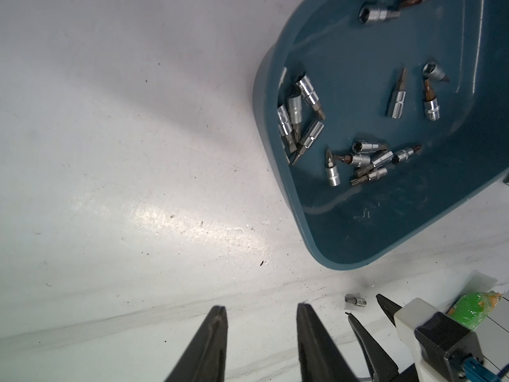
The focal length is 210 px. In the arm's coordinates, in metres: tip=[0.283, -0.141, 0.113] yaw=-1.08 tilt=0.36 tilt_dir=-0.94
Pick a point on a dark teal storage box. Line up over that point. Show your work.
Dark teal storage box: pixel (488, 38)
Going straight down, the gripper lands at: (208, 207)
Gap right in the picture ~ 0.257 m
Gap up in the picture ~ 0.124 m
Picture right, in the arm's axes = (cos(yaw), sin(yaw)) = (cos(-1.08), sin(-1.08)) = (0.471, -0.882)
Picture up, in the arm's axes = (-sin(yaw), cos(yaw)) = (0.882, 0.471)
Move = gap right * picture right + gap up * picture up = 0.257 * (0.471, -0.882) + 0.124 * (0.882, 0.471) = (0.230, -0.168) m
Target = tip + move = (0.283, -0.141) + (0.230, -0.168) = (0.513, -0.309) m
Distance to move = sqrt(0.230**2 + (-0.168)**2) = 0.285 m
Lined up before the move (within 0.02 m)? 0.285 >= 0.02, so no
